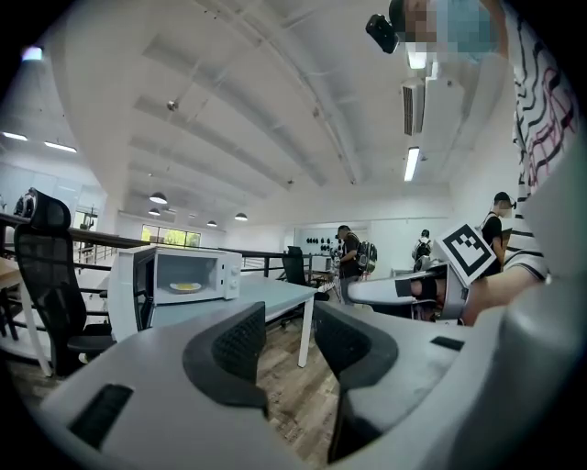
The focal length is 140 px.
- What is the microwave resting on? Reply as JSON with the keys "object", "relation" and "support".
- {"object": "microwave", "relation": "on", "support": "table"}
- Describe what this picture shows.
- A wide-angle view past dark gripper jaws shows a large indoor room with an appliance on a table, office chairs, and several people standing around.
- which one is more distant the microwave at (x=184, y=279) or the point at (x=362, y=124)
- The point at (x=362, y=124), it's more distant.
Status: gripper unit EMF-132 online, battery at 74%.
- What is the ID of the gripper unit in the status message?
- EMF-132
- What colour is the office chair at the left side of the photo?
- The office chair on the left is black.
